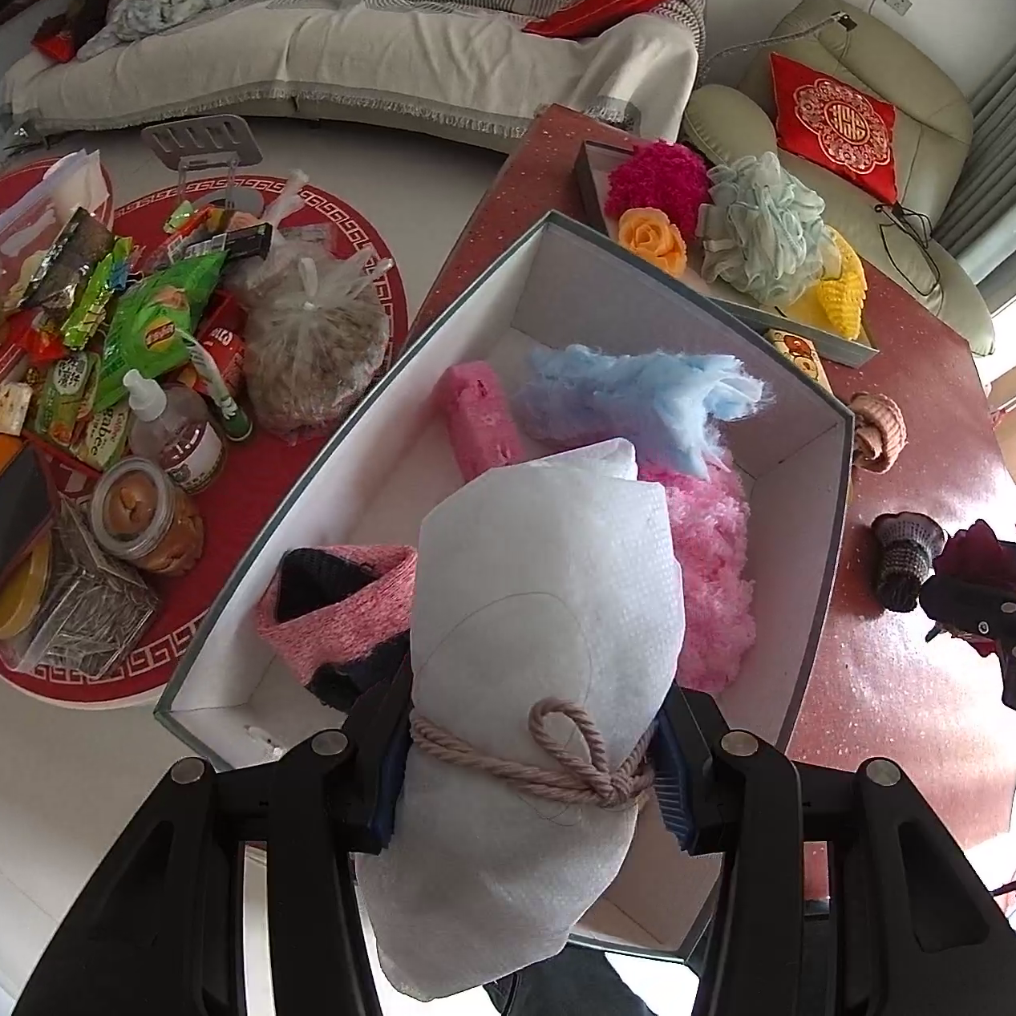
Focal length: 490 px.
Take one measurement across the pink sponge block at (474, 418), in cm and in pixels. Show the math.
True size ≈ 3.4 cm
Endpoints: (447, 428), (508, 406)
Apparent size = √((508 - 447)² + (428 - 406)²) = 65 px
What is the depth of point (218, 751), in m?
0.12
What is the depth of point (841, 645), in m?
0.31
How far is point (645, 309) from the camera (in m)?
0.25
